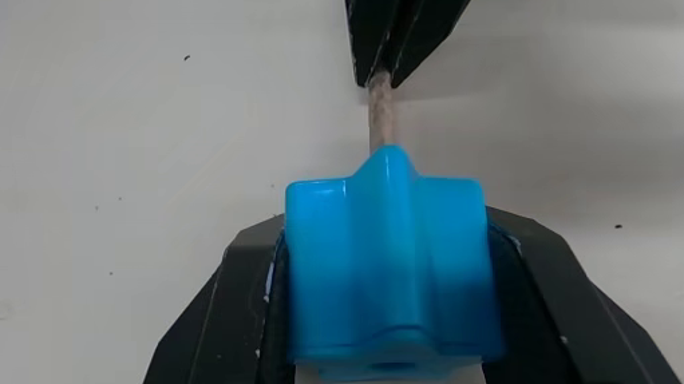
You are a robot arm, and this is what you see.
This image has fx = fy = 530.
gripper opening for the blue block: 0.030 m
